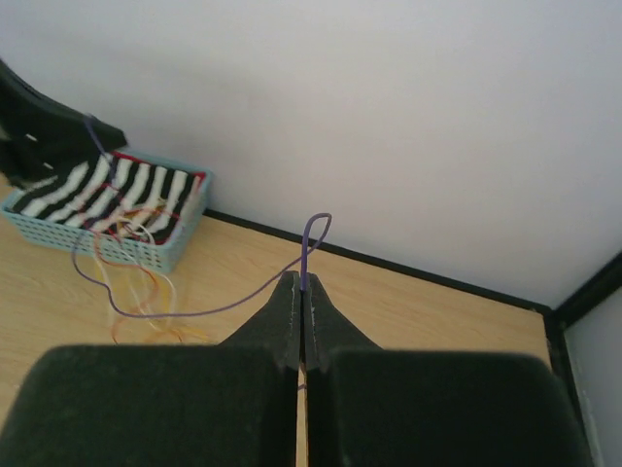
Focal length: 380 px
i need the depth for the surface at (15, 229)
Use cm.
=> 68.3 cm
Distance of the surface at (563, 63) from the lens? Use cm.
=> 45.0 cm
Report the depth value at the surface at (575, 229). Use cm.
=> 60.3 cm
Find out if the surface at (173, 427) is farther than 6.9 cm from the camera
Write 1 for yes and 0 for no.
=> 0
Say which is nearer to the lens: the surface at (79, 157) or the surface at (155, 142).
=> The surface at (79, 157)
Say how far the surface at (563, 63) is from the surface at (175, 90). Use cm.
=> 55.3 cm
